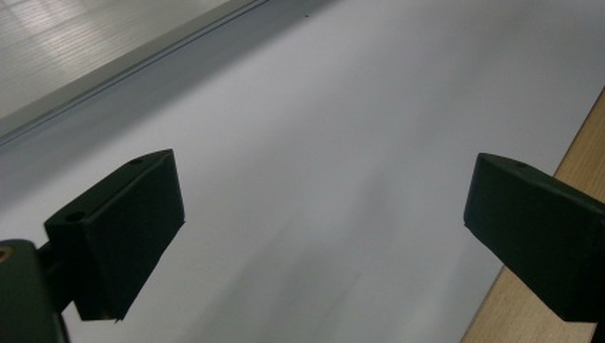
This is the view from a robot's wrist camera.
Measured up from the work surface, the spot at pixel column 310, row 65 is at 0 inches.
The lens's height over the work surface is 5 inches.
